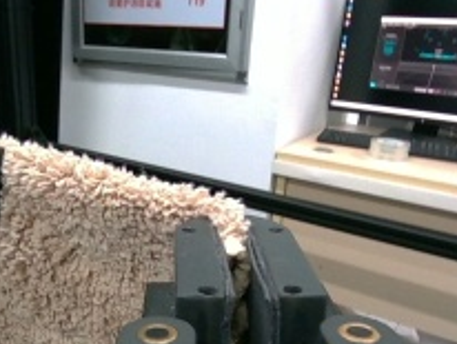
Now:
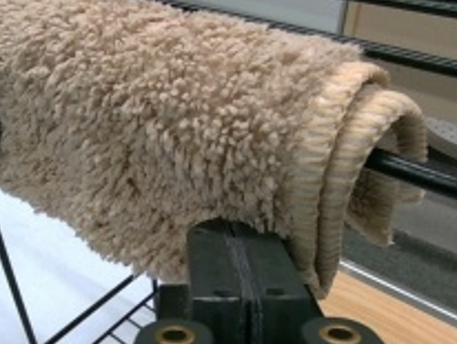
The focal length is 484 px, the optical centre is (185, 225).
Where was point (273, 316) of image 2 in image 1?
on the gripper
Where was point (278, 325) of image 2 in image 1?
on the gripper
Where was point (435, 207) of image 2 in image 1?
out of view
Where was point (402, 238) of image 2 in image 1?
out of view
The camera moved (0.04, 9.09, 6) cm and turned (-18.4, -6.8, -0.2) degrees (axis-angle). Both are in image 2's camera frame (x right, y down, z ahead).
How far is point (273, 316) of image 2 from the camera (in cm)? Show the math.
In image 1: it moves with the camera, so can't triangulate
Depth by eye ≈ 7.6 cm
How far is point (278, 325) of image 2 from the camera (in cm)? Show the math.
In image 1: it moves with the camera, so can't triangulate
Depth by eye ≈ 7.6 cm
